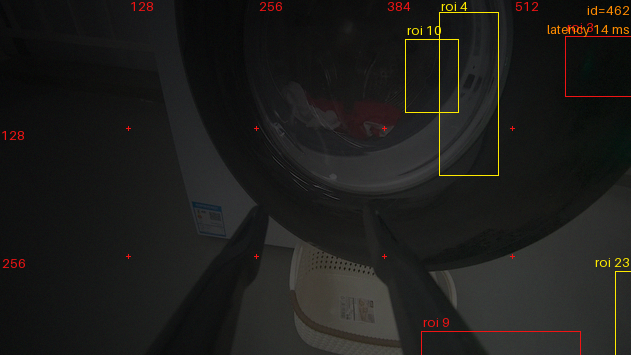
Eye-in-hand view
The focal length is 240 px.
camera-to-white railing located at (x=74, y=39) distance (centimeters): 111.4
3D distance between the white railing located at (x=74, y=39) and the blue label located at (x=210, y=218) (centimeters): 137.2
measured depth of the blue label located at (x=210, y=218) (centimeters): 58.3
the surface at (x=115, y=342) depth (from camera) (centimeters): 43.3
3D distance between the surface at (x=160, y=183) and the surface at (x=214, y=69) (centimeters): 59.8
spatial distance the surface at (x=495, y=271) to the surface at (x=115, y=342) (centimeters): 95.2
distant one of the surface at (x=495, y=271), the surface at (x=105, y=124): surface at (x=105, y=124)
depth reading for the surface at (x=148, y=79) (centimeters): 117.7
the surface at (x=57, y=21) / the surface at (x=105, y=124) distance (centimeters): 61.7
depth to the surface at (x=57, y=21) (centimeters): 106.5
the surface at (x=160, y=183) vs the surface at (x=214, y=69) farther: surface at (x=160, y=183)
